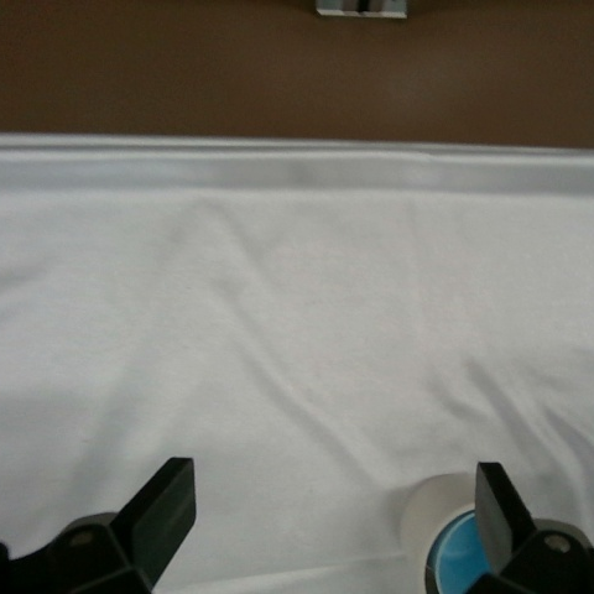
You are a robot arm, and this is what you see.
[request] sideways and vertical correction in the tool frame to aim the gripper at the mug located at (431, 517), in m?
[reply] It's 0.055 meters right and 0.103 meters down in the gripper's frame.
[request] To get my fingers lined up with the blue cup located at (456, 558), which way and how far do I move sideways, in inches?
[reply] 2.6 inches right or so.
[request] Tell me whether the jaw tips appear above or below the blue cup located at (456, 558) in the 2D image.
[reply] In the 2D image, the jaw tips are above the blue cup located at (456, 558).
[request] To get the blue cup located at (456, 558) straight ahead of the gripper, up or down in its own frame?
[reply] Go down.
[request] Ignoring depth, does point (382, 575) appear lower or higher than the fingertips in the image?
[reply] In the image, point (382, 575) appears lower than the fingertips.
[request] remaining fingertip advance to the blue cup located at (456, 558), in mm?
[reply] 131 millimeters or so.
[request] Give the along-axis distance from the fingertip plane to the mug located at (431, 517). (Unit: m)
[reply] 0.161 meters or so.
